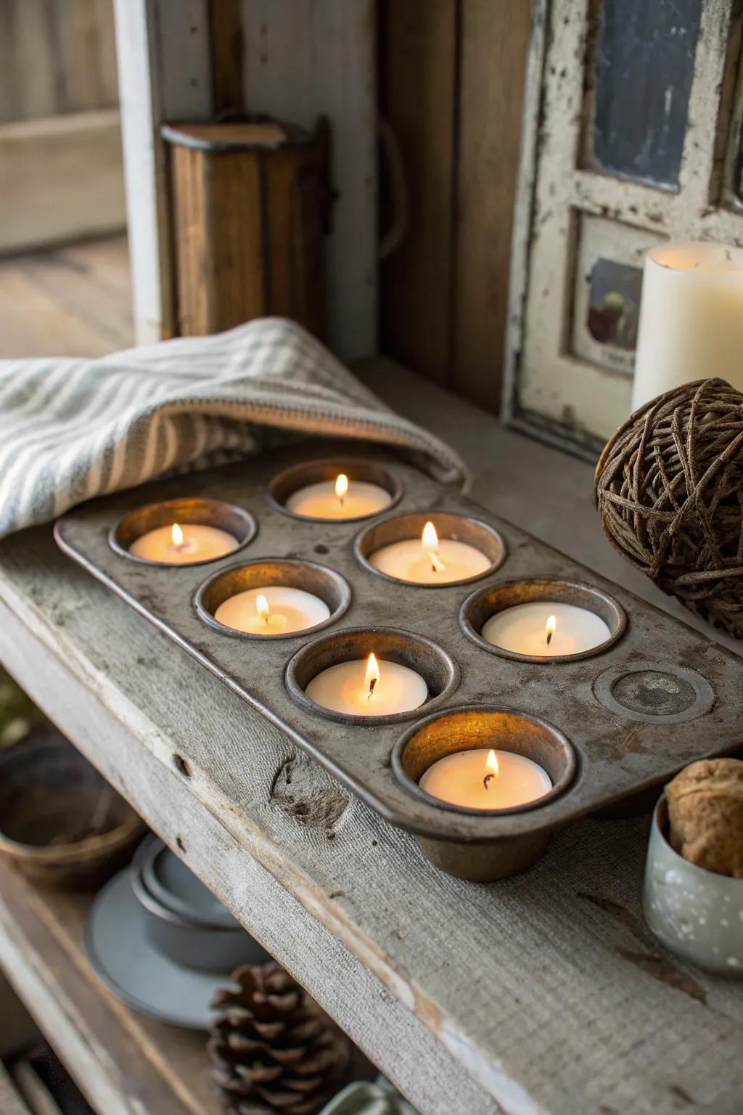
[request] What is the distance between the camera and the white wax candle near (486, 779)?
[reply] 0.625 m.
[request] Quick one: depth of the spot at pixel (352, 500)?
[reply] 0.814 m.
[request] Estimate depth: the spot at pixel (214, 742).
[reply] 0.674 m.
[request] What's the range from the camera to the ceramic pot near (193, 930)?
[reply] 0.902 m.
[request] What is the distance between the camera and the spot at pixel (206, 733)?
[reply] 0.678 m.
